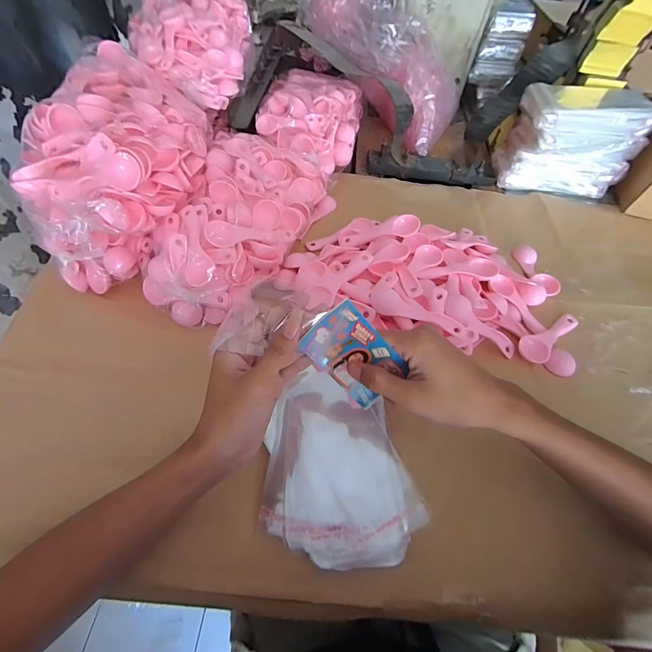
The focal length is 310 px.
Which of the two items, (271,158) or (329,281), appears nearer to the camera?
(329,281)

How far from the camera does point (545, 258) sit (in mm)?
496

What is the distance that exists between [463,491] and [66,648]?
126.4 cm

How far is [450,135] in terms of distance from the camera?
69.1cm

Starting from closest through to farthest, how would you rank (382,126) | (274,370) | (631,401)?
1. (274,370)
2. (631,401)
3. (382,126)

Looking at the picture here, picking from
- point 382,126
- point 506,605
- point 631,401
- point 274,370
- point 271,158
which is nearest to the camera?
point 274,370

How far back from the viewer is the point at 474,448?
1.074 ft

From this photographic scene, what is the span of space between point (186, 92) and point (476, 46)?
0.58 metres

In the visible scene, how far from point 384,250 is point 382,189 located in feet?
0.76

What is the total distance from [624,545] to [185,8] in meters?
0.89

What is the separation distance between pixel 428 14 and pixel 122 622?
1.69 meters

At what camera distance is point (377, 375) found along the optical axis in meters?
0.26

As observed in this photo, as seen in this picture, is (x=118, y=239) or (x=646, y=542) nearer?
(x=646, y=542)

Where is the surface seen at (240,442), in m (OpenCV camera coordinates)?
(-0.066, 0.090, 0.241)

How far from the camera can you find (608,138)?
0.52 metres

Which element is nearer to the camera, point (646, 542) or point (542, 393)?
point (646, 542)

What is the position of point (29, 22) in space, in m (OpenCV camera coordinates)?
(-0.772, -0.790, 0.815)

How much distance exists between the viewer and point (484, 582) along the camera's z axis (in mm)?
316

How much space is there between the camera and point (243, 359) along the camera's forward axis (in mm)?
254

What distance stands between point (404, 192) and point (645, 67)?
939 millimetres

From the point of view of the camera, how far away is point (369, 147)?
0.63 meters

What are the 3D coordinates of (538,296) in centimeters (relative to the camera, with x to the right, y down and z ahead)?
(28.0, -4.0, 41.3)

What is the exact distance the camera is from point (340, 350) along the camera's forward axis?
0.27 metres
